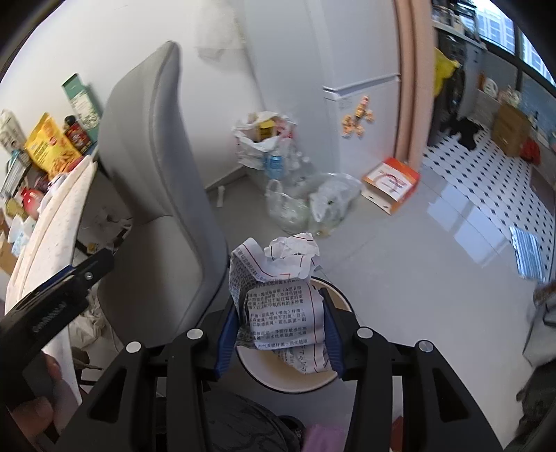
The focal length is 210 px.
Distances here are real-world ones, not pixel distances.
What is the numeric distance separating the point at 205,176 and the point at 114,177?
2.321 feet

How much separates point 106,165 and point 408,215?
125.8cm

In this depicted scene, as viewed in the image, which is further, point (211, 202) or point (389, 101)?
point (211, 202)

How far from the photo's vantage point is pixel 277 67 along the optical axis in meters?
0.67

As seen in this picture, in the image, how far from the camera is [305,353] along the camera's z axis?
101 mm

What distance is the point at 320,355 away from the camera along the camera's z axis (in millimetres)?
99

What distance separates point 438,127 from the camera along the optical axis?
988 millimetres

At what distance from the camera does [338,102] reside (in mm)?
591

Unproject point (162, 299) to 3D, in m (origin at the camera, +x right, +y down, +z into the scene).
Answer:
(-0.285, 0.150, 0.458)

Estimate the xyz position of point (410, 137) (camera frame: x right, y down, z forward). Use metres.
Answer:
(0.676, -0.518, 0.847)

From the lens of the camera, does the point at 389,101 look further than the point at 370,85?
Yes

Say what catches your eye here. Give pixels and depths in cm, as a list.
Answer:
- bin (295,386): 35.2 cm
- white fridge (348,70): 51.0 cm
- grey chair (153,167): 26.4 cm
- crumpled printed paper (281,299): 9.9 cm

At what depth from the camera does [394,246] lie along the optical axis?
0.85 metres

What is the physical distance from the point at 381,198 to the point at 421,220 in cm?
24.2

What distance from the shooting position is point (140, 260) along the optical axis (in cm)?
54.0

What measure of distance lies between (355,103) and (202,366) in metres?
0.83

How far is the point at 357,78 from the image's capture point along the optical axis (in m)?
0.55

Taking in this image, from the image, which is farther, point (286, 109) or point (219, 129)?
point (219, 129)
